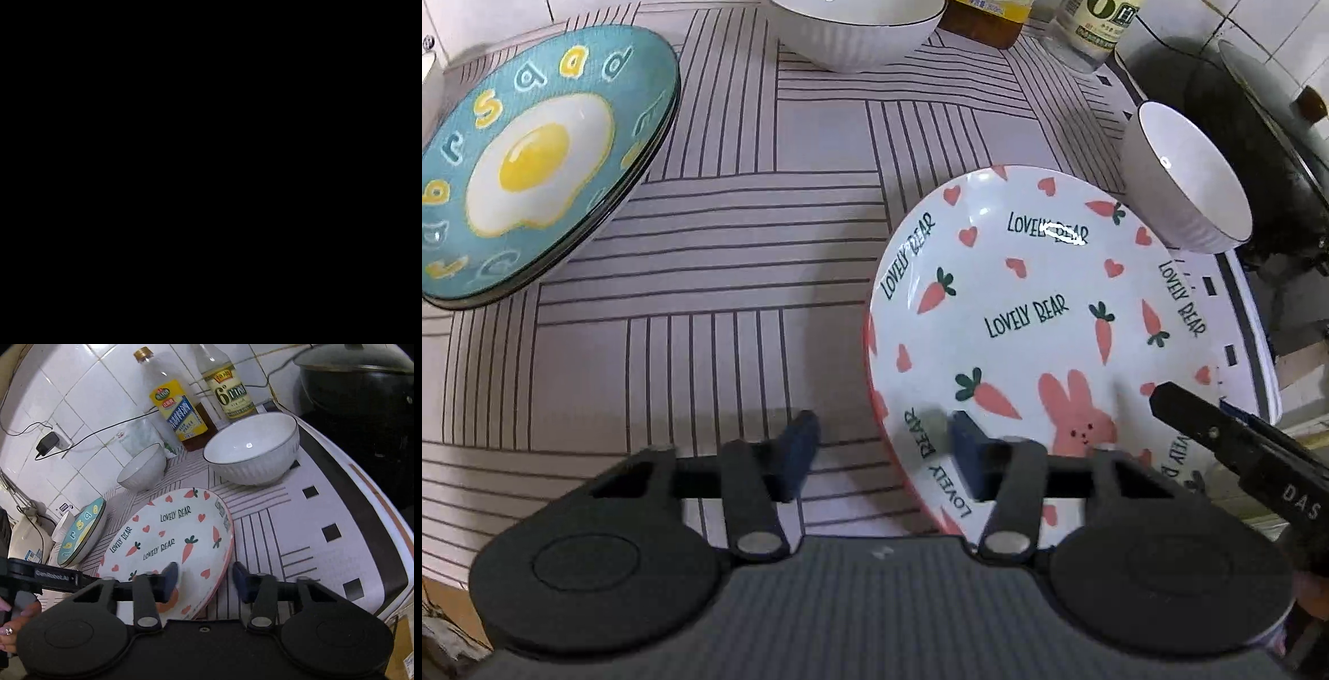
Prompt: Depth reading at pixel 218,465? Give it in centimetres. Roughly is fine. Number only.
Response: 19

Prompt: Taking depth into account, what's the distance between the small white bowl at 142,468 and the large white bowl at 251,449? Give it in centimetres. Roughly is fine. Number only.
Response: 20

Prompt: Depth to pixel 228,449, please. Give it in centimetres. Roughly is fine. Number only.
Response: 25

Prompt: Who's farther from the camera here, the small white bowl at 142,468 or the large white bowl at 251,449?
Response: small white bowl

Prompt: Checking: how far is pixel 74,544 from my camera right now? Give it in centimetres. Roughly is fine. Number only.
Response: 43

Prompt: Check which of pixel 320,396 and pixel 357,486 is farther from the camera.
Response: pixel 320,396

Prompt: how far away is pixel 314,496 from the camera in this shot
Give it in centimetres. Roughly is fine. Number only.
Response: 18

